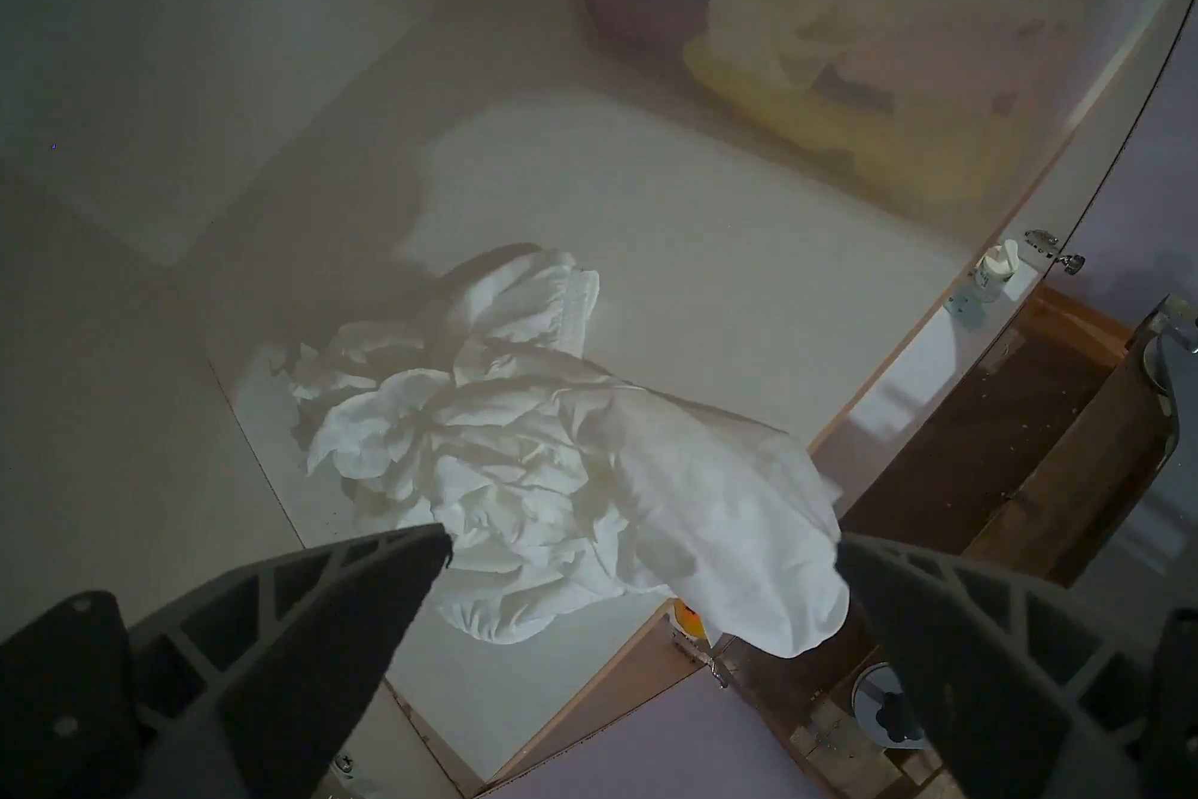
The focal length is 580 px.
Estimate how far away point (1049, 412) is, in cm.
101.9
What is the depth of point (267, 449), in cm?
37.8
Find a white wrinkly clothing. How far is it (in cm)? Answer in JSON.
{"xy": [579, 485], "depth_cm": 25.8}
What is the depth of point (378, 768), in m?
0.239
